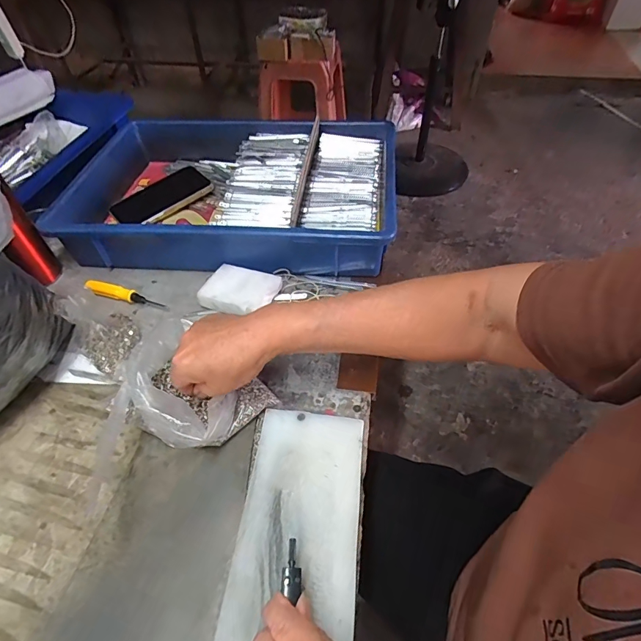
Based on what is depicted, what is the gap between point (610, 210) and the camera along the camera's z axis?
145.2cm

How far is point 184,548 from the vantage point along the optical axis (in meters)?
0.325

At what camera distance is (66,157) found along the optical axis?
2.090 ft

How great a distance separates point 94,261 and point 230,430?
0.314 meters

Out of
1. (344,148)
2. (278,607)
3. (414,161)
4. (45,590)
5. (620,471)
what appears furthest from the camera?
(414,161)

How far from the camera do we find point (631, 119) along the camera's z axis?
1832 millimetres

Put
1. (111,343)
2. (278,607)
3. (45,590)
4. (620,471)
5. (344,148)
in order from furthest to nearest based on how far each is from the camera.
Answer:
(344,148), (111,343), (45,590), (278,607), (620,471)

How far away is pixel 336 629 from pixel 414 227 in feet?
4.655

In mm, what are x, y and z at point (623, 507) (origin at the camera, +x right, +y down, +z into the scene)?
(150, 93, 204)

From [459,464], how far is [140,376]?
864 millimetres

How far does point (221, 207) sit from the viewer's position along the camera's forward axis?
0.537 metres

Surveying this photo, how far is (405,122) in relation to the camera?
200.9 cm

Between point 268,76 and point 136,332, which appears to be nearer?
point 136,332

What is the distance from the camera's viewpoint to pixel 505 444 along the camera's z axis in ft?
3.281

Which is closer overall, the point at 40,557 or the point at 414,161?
the point at 40,557

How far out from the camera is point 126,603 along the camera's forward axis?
0.991ft

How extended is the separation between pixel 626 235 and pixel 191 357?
4.968ft

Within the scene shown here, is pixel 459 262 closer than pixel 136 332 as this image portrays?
No

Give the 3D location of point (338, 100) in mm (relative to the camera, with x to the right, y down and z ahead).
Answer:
(69, -850, 1591)

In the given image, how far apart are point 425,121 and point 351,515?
81.31 inches

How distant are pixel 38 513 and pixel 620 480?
0.420 meters

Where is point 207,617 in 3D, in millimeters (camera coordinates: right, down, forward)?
(-82, 214, 296)

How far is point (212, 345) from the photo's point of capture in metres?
0.344
